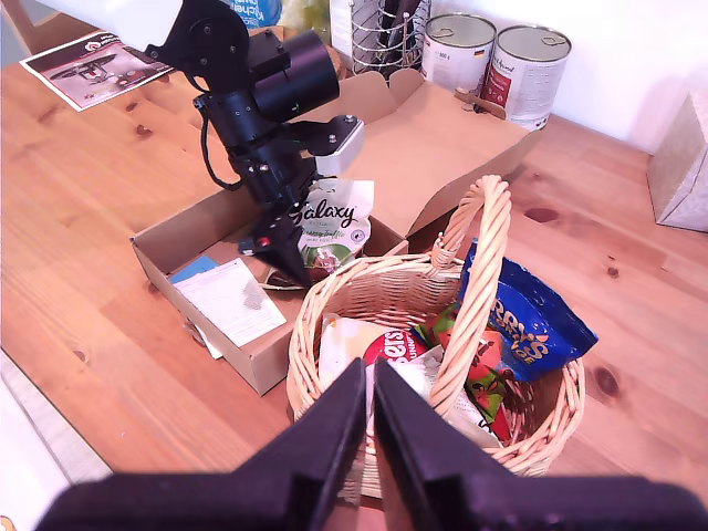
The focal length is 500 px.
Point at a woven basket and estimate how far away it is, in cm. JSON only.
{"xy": [399, 292], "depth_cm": 45.2}
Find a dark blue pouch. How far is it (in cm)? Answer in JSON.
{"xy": [542, 331], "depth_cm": 35.1}
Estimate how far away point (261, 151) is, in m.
0.430
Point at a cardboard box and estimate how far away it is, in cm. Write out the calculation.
Location: (677, 172)
Endpoints: (677, 114), (677, 226)
Size in the image = 226 - 114 = 112 px
Physical size ≈ 14.2 cm
Depth = focal length · physical size / size in the image = 500 · 14.2 / 112 = 63.4 cm
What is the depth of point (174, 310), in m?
0.532
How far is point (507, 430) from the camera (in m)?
0.421
